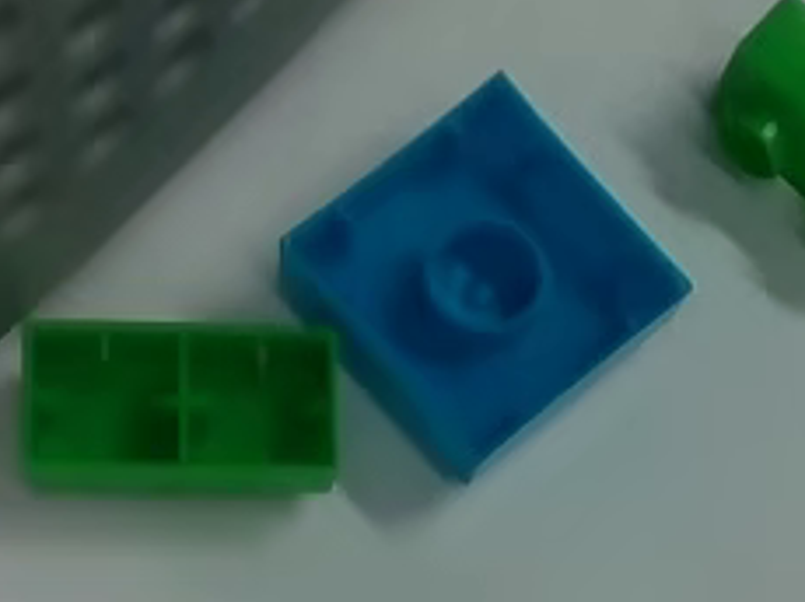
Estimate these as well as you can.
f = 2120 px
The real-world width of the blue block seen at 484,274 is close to 3.4 centimetres.
